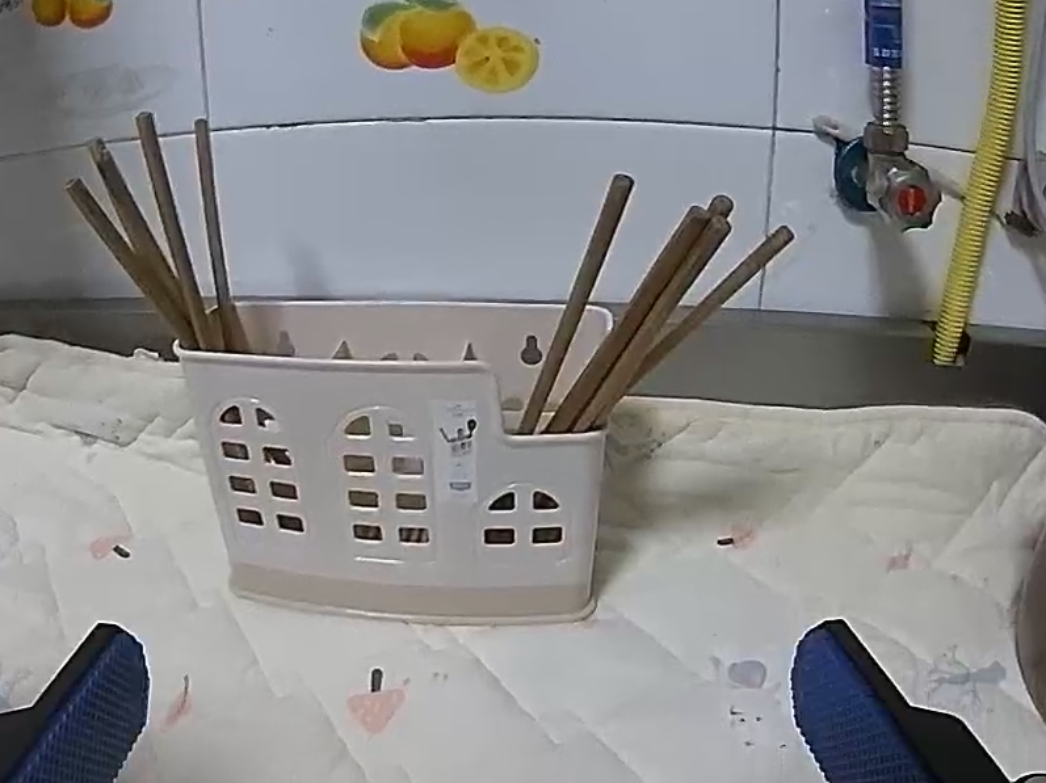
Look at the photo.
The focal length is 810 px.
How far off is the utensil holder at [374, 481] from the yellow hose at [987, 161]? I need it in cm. Roughly 37.9 cm in a straight line.
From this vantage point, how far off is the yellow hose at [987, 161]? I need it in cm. Around 37.4 cm.
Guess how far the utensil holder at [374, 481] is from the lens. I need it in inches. That's 14.3 in.
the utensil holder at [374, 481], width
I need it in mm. Somewhere near 187 mm.
